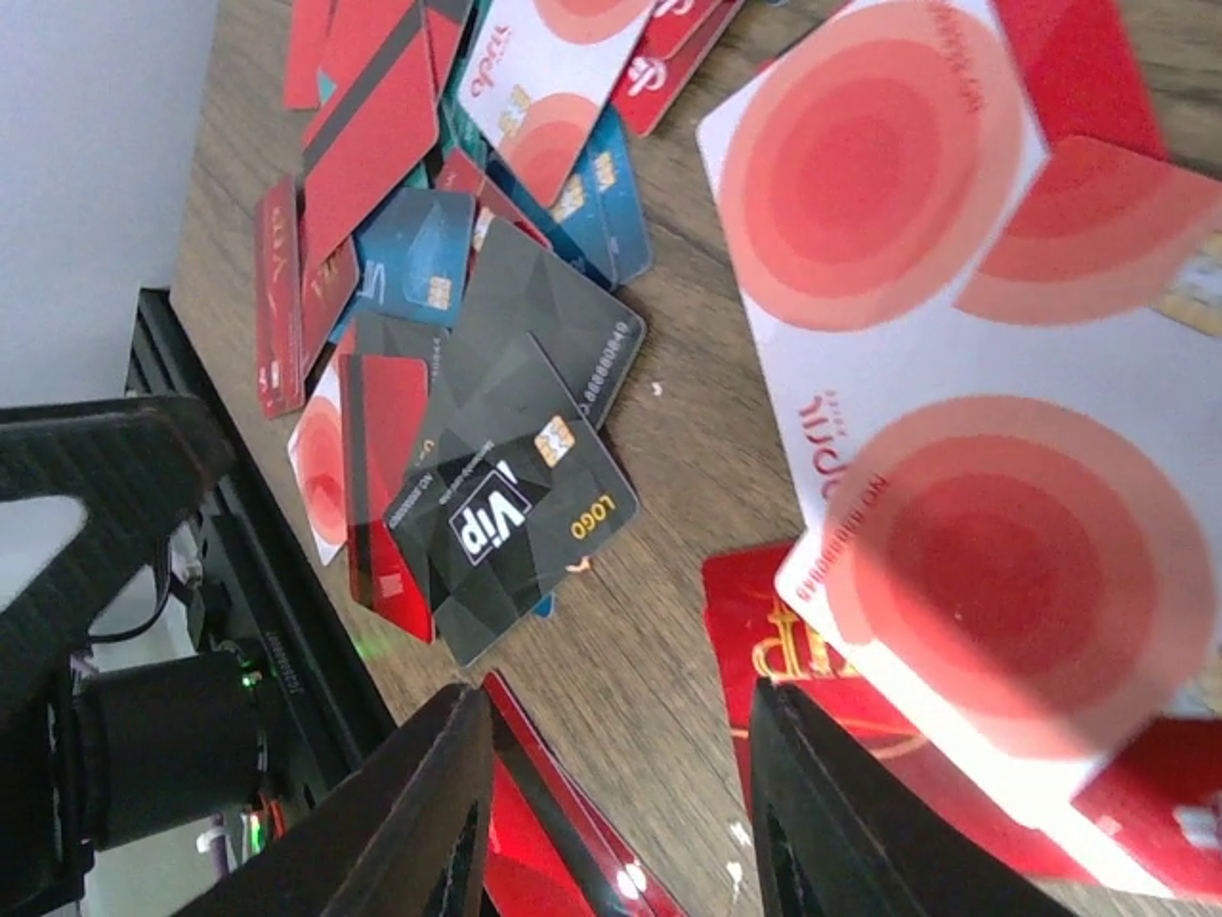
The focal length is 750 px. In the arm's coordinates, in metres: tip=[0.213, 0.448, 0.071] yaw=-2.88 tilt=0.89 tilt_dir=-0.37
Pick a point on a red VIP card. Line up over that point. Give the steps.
Red VIP card: at (760, 640)
Spot straight below the gripper: (830, 660)
Offset right in the picture ≈ -0.015 m
Offset up in the picture ≈ 0.001 m
Picture right, in the arm's axes = (cos(yaw), sin(yaw)) = (cos(-2.88), sin(-2.88)) = (-0.966, -0.259)
Picture up, in the arm's axes = (-sin(yaw), cos(yaw)) = (0.259, -0.966)
Move = offset right × picture right + offset up × picture up = -0.015 × (-0.966, -0.259) + 0.001 × (0.259, -0.966) = (0.015, 0.003) m
Goal = tip + move = (0.213, 0.448) + (0.015, 0.003) = (0.228, 0.451) m
Distance to move = √(0.015² + 0.003²) = 0.015 m
Lined up before moving (within 0.02 m)? 0.015 < 0.02, so yes
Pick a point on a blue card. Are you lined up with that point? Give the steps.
Blue card: at (608, 142)
Spot straight below the gripper: (830, 660)
Offset right in the picture ≈ -0.052 m
Offset up in the picture ≈ 0.109 m
Picture right, in the arm's axes = (cos(yaw), sin(yaw)) = (cos(-2.88), sin(-2.88)) = (-0.966, -0.259)
Picture up, in the arm's axes = (-sin(yaw), cos(yaw)) = (0.259, -0.966)
Move = offset right × picture right + offset up × picture up = -0.052 × (-0.966, -0.259) + 0.109 × (0.259, -0.966) = (0.078, -0.092) m
Goal = tip + move = (0.213, 0.448) + (0.078, -0.092) = (0.291, 0.356) m
Distance to move = √(0.078² + (-0.092)²) = 0.121 m
Lined up (within 0.02 m)? 0.121 ≥ 0.02, so no
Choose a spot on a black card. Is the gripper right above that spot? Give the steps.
Black card: at (516, 495)
Spot straight below the gripper: (830, 660)
Offset right in the picture ≈ -0.084 m
Offset up in the picture ≈ 0.029 m
Picture right, in the arm's axes = (cos(yaw), sin(yaw)) = (cos(-2.88), sin(-2.88)) = (-0.966, -0.259)
Picture up, in the arm's axes = (-sin(yaw), cos(yaw)) = (0.259, -0.966)
Move = offset right × picture right + offset up × picture up = -0.084 × (-0.966, -0.259) + 0.029 × (0.259, -0.966) = (0.089, -0.006) m
Goal = tip + move = (0.213, 0.448) + (0.089, -0.006) = (0.302, 0.442) m
Distance to move = √(0.089² + (-0.006)²) = 0.089 m
Lined up (within 0.02 m)? 0.089 ≥ 0.02, so no
